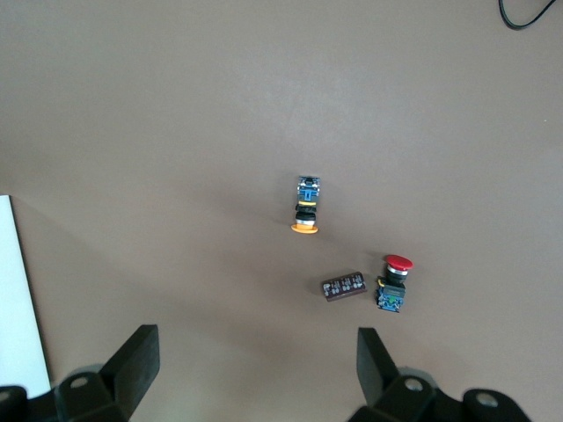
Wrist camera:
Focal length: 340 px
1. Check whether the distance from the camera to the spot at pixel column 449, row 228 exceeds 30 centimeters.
Yes
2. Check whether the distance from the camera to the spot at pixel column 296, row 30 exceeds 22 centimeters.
Yes
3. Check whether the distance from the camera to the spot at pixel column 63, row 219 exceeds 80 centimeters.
No
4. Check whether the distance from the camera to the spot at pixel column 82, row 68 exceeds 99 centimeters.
No
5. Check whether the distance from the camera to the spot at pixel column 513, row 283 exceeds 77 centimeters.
No
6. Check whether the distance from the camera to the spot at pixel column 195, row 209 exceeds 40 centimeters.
Yes
